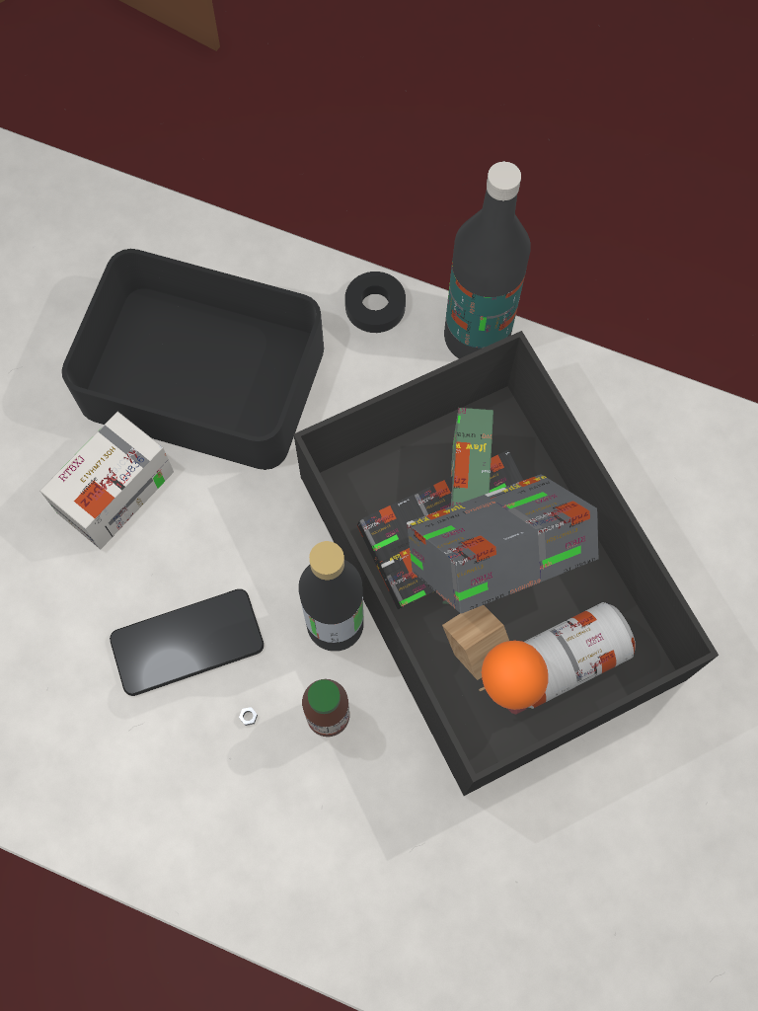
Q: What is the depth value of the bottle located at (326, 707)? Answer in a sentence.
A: It's roughly 3.6 ft from the lens.
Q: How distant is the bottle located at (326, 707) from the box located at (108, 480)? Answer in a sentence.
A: They're about 1.1 ft apart.
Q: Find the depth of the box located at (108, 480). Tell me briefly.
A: Roughly 3.9 ft.
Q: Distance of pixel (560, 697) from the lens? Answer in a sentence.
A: Pixel (560, 697) sits about 3.9 ft away.
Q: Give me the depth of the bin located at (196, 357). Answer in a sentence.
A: It's roughly 4.3 ft from the lens.
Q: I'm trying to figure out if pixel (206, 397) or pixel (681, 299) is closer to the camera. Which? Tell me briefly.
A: Closer: pixel (206, 397)
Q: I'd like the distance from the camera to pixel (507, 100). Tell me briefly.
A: Roughly 8.0 ft.
